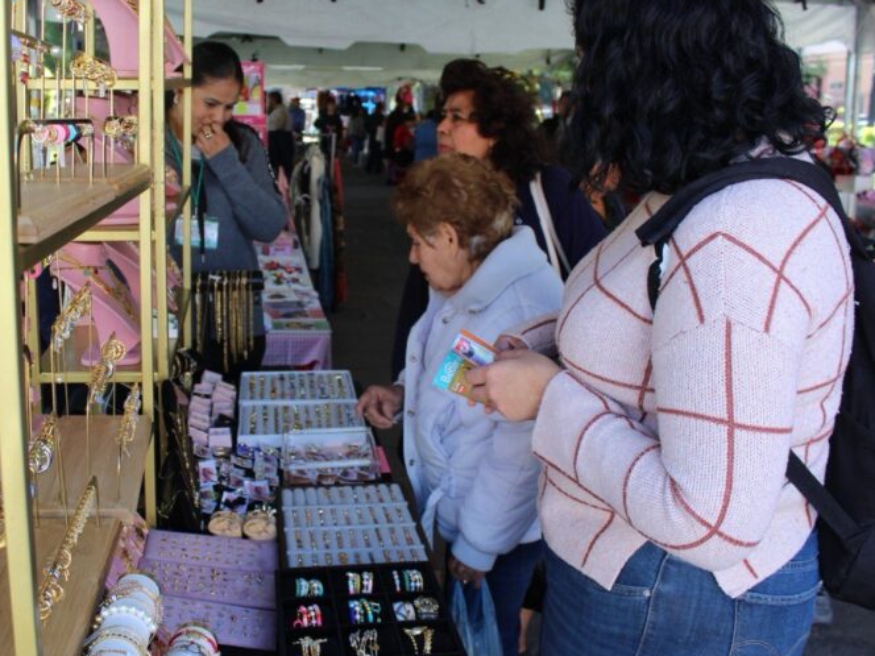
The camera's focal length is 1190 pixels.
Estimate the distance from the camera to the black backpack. 126.3 centimeters.
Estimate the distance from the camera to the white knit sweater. 108.2 centimeters.
